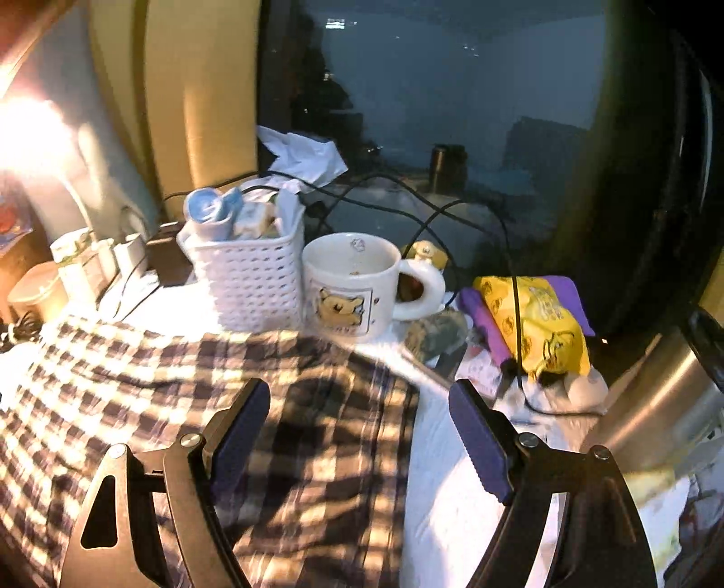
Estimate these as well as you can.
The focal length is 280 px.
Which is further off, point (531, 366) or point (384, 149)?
point (384, 149)

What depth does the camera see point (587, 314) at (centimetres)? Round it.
approx. 31 centimeters

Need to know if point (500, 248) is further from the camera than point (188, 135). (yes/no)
yes

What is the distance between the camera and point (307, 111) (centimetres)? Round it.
approx. 25 centimeters

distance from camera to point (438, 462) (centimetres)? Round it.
approx. 18 centimeters

